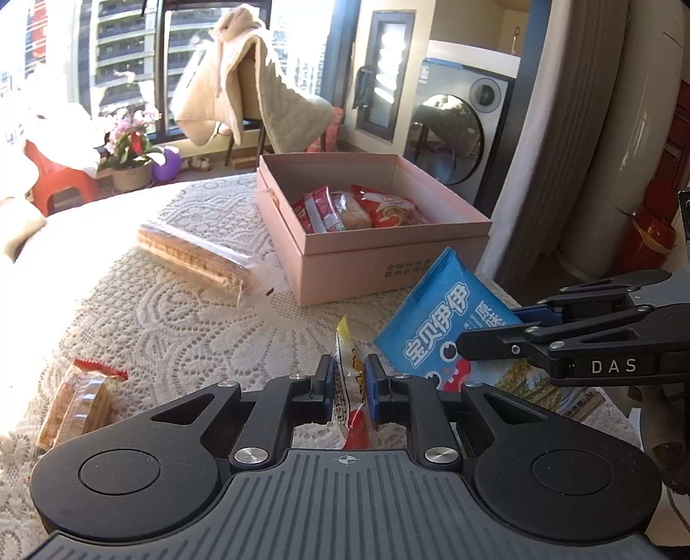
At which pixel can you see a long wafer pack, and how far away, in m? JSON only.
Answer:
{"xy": [194, 254], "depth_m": 0.253}

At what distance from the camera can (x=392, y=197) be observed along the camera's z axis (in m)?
0.38

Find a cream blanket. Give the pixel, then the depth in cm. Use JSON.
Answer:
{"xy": [282, 106], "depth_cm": 137.1}

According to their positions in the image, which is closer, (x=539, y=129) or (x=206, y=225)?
(x=206, y=225)

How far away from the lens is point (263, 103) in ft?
4.20

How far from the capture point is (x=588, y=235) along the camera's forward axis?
125.9cm

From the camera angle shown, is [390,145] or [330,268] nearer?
[330,268]

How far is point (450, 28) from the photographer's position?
4.626ft

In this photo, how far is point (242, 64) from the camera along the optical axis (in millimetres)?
1179

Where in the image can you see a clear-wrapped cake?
(78, 405)

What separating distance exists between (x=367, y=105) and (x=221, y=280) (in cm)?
225.0

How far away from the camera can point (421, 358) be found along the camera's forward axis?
0.21 meters

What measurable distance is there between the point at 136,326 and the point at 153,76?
7.336ft

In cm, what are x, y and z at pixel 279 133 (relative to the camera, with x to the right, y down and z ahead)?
(-31.9, -72.6, 141.9)

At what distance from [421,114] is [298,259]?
5.834ft

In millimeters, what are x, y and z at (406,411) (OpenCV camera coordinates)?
(19, 40, 93)

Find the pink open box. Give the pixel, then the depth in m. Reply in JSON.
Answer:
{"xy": [380, 254], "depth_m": 0.261}

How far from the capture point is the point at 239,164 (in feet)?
6.17

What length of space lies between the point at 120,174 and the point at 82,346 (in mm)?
1709

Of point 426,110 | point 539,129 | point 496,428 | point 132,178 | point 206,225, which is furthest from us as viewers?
point 426,110

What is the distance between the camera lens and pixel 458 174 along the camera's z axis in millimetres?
1596
